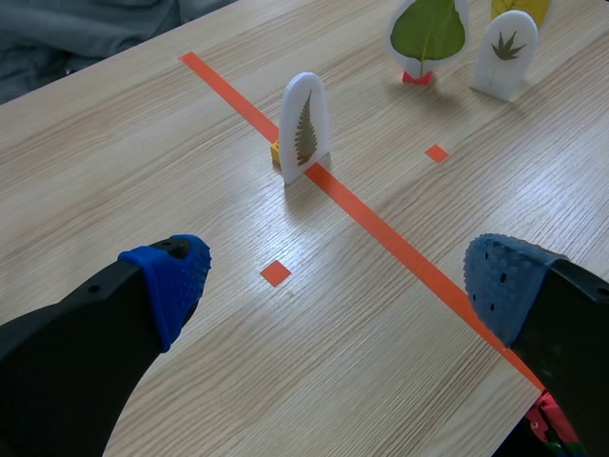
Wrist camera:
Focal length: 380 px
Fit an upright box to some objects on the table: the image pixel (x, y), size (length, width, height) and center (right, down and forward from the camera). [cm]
1. green leaf cutout: [305, 140], [2.8, 1.2, 7.0], [0.2, -8.3, 36.1] cm

